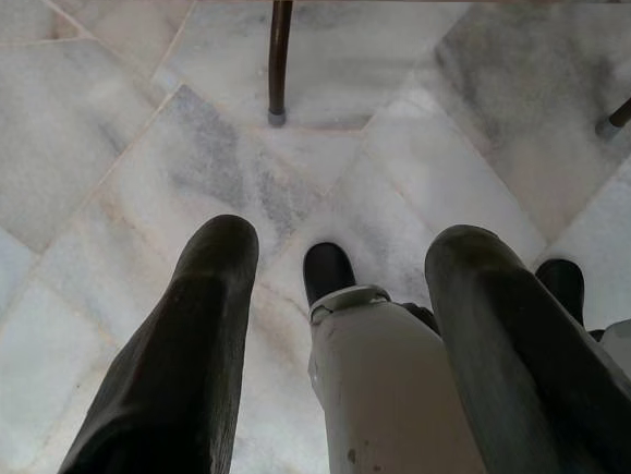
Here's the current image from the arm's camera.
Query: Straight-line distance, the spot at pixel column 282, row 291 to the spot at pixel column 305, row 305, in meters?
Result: approximately 0.038 m
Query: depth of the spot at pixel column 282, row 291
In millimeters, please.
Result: approximately 621 mm
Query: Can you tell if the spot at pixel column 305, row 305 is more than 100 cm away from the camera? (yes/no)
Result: no
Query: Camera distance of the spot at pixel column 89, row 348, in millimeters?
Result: approximately 626 mm
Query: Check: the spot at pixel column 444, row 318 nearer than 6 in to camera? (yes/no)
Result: yes
